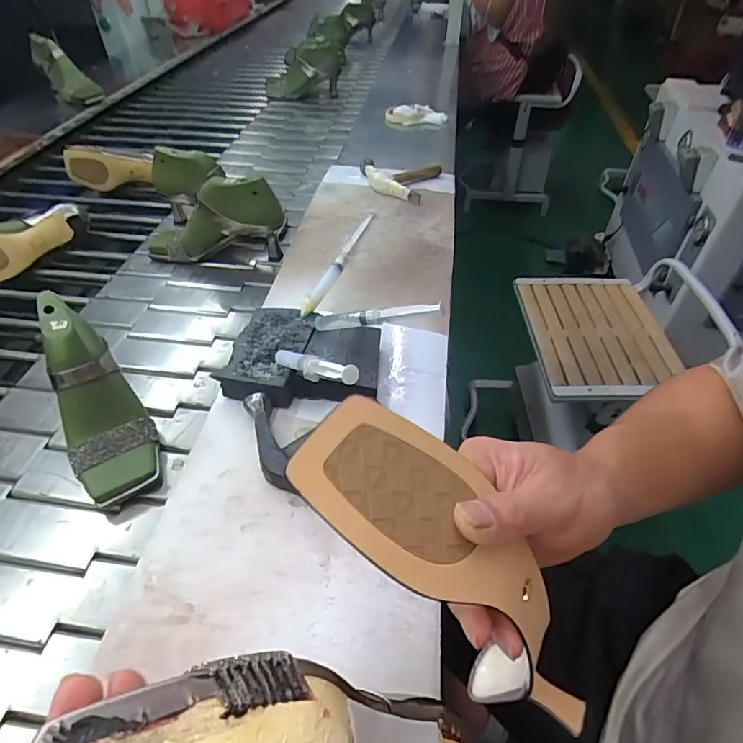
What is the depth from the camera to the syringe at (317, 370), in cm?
45.1
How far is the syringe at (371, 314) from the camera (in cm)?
51.6
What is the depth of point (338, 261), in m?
0.576
